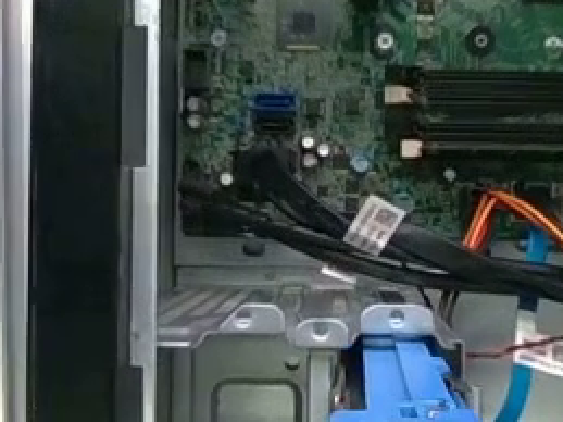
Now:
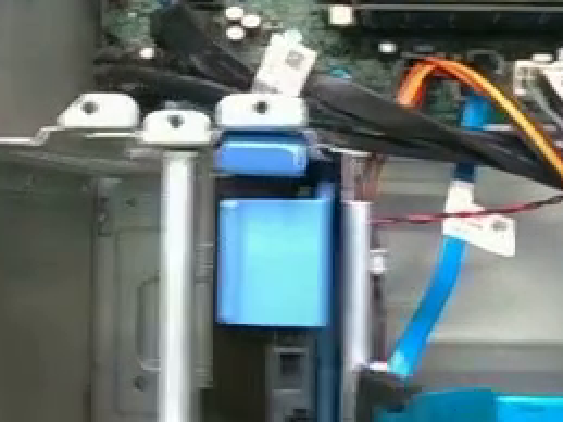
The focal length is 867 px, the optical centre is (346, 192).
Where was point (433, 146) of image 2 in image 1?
[502, 285]
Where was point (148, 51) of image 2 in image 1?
[228, 177]
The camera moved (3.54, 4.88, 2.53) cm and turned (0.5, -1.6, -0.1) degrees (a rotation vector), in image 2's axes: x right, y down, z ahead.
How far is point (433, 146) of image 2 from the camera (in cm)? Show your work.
Same point in image 1: (502, 285)
Lens distortion: small
Corrected for the turn = (502, 285) rotated by (-0.5, 1.6, 0.1) degrees = (527, 293)
Disparity in y = 293 - 146 = 147 px
Pixels from centre = 293 - 192 = 101 px
Depth = (focal length * move down - pixels from centre * move ahead) / disparity = (867 * 4.88 - 101 * 2.53) / 147 = (4230.96 - 255.53) / 147 = 3975.43 / 147 = 27.0 cm
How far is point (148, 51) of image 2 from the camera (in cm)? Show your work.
Same point in image 1: (228, 177)
Lens distortion: small
Corrected for the turn = (228, 177) rotated by (-0.5, 1.6, 0.1) degrees = (253, 184)
Disparity in y = 184 - 51 = 133 px
Pixels from centre = 184 - 192 = -8 px
Depth = (focal length * move down - pixels from centre * move ahead) / disparity = (867 * 4.88 - (-8) * 2.53) / 133 = (4230.96 - (-20.24)) / 133 = 4251.2 / 133 = 32.0 cm
